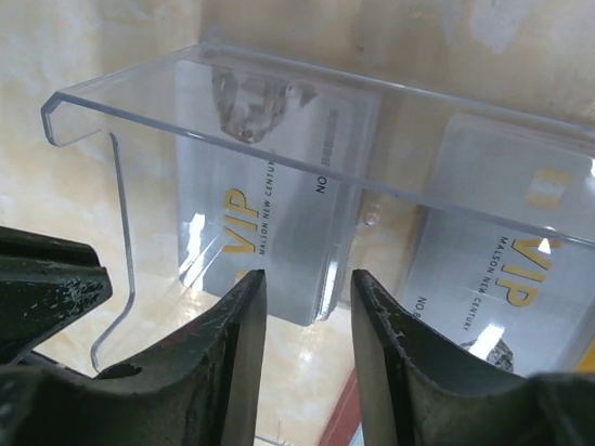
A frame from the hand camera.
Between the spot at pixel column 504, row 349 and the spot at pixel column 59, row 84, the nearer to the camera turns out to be the spot at pixel column 504, row 349.
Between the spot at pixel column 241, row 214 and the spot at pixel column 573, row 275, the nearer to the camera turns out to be the spot at pixel column 573, row 275.
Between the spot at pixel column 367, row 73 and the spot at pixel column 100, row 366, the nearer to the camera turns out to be the spot at pixel column 367, row 73.
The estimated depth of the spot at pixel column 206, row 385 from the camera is 0.07 m.
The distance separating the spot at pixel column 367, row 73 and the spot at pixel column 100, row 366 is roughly 0.23 m.
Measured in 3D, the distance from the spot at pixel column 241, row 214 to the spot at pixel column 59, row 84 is 0.09 m.
